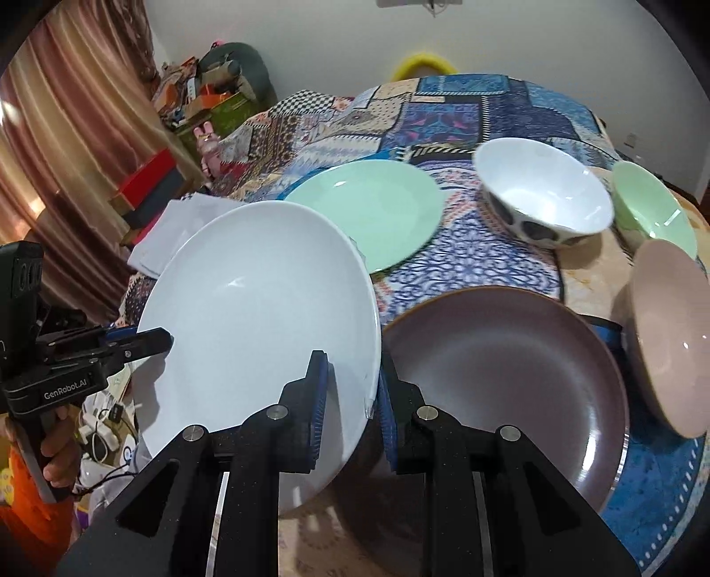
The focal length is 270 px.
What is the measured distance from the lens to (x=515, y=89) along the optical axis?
437 mm

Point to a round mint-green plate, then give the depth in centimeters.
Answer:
(368,213), 28.4 centimeters

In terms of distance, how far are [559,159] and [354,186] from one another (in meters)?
0.246

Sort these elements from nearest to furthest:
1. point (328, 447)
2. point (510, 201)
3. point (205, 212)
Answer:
1. point (328, 447)
2. point (510, 201)
3. point (205, 212)

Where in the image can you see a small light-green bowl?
[652,208]

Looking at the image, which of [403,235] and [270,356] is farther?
[403,235]

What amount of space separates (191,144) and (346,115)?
1210mm

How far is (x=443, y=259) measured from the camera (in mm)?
208

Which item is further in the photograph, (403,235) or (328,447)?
(403,235)

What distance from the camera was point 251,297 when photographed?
6.72 inches

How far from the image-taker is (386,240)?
25.2cm

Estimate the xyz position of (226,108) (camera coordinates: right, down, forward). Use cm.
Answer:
(-66.0, -101.3, 113.7)

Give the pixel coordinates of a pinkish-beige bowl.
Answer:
[670, 328]

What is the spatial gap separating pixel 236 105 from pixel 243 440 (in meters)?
1.683

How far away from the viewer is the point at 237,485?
4.9cm

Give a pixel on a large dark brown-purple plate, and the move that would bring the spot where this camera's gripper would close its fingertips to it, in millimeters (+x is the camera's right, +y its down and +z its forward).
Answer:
(510, 377), offset (102, 16, 17)

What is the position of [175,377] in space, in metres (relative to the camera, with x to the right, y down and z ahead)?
(-0.124, 0.060, 0.163)

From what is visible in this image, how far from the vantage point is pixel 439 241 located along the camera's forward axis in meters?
0.224

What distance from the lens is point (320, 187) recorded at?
0.321 metres

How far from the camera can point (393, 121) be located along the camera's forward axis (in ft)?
1.818

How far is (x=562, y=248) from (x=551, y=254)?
1.3cm
